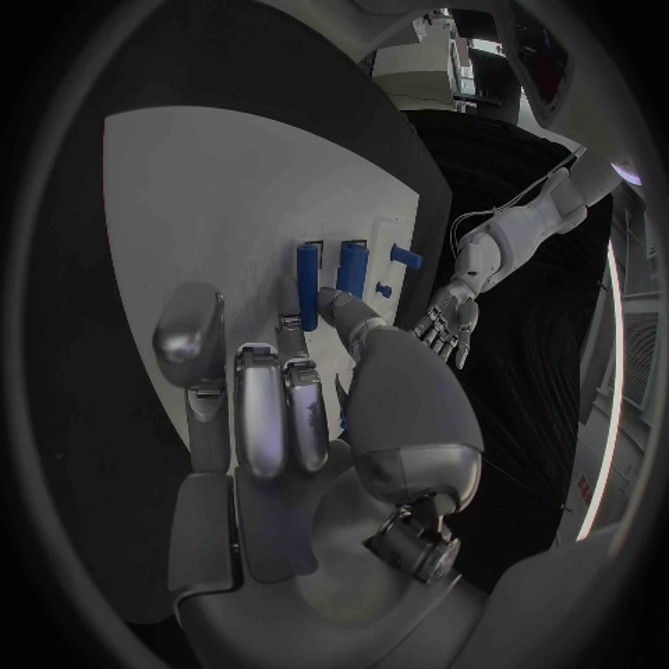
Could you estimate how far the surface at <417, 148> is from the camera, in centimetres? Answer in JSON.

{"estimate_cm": 24.7}

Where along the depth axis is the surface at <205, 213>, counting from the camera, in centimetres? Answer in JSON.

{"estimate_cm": 8.5}

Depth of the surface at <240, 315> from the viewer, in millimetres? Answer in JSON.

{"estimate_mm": 125}

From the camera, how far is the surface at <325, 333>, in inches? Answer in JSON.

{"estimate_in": 8.2}

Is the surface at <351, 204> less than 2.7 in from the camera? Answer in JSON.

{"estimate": false}

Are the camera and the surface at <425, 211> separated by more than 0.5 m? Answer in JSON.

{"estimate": false}

